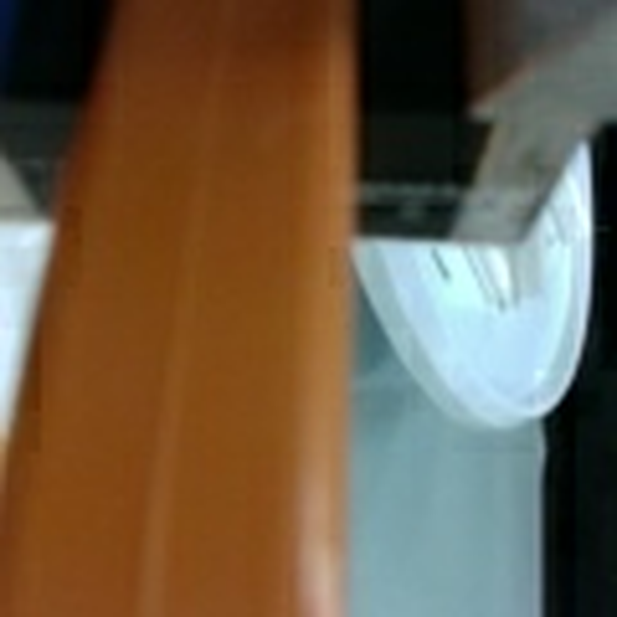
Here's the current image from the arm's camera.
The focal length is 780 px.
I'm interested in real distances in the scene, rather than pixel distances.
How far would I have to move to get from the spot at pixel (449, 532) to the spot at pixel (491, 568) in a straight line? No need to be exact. 8 cm.
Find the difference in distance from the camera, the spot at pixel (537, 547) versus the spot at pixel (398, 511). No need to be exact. 21 cm.
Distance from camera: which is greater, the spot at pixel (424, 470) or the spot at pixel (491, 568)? The spot at pixel (491, 568).
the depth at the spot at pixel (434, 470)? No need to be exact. 44 cm.
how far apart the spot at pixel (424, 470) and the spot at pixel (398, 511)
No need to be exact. 4 cm.
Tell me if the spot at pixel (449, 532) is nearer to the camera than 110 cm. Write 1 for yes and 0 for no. 1
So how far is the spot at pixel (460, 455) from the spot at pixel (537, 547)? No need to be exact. 19 cm.
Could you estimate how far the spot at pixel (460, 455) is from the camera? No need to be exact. 47 cm.
